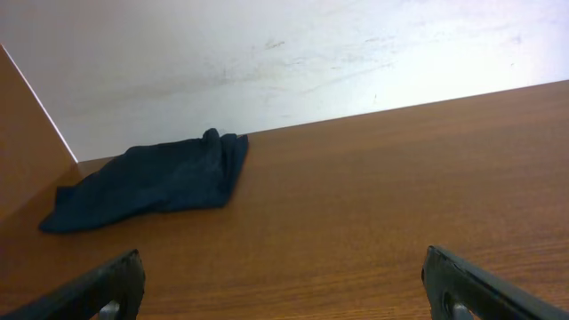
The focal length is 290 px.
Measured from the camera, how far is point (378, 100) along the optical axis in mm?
601

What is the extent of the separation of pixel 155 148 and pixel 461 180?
555mm

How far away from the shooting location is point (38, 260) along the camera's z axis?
398mm

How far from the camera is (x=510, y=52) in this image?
0.55m

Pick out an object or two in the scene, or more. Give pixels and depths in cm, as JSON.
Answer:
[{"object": "white wall", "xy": [266, 61], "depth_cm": 56.6}]

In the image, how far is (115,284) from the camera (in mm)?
79

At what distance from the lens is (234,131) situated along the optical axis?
641 mm

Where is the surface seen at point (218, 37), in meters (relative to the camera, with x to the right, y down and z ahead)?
(-0.128, -0.234, 0.547)

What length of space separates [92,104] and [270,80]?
390mm

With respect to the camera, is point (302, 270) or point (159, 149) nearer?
point (302, 270)

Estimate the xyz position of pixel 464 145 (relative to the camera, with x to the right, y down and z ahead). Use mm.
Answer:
(278, -24, 445)

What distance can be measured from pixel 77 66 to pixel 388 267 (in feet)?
2.19

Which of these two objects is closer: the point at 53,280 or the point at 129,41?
the point at 53,280

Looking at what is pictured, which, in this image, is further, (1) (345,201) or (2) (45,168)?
(2) (45,168)

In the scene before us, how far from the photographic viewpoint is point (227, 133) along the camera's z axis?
0.64 meters

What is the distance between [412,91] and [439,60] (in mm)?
73

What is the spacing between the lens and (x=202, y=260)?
1.119 feet

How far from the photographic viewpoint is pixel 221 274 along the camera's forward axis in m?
0.32
